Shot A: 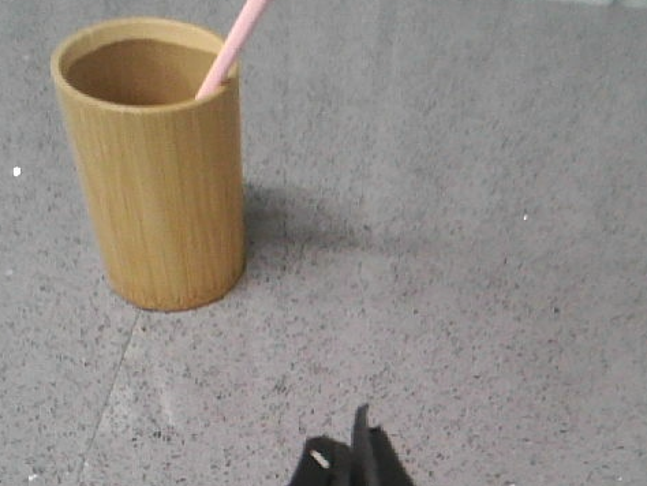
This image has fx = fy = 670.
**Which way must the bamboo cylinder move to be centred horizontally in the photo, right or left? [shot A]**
right

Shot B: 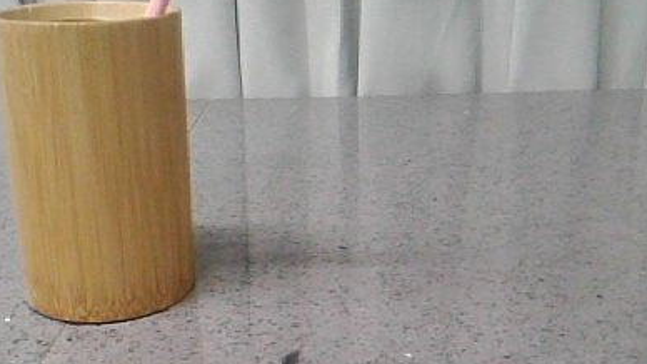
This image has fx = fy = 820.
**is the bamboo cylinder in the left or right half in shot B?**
left

